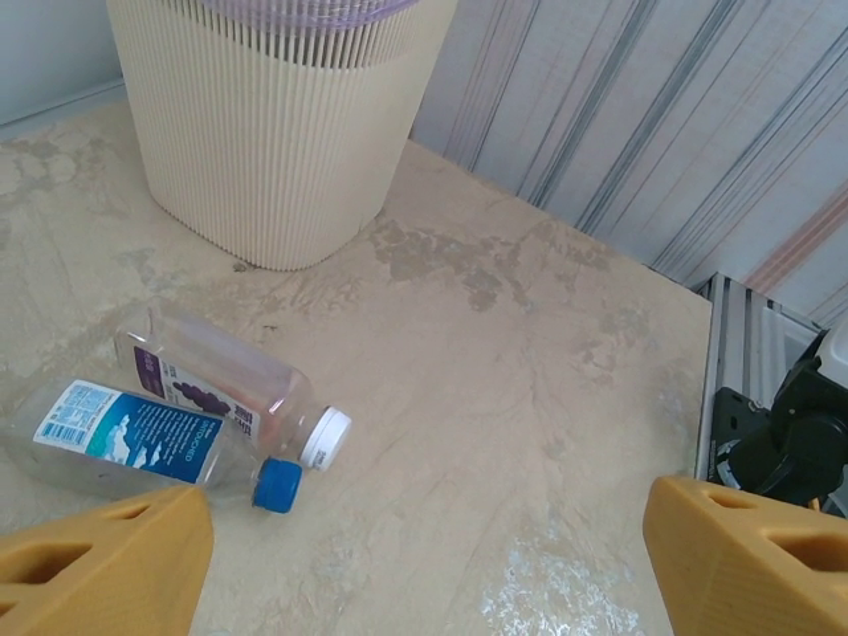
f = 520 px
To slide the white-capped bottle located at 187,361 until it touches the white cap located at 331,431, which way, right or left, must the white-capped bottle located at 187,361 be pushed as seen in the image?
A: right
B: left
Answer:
A
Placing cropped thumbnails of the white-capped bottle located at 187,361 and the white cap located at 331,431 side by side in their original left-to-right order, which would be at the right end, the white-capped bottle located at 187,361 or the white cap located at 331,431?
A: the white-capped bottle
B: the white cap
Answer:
B
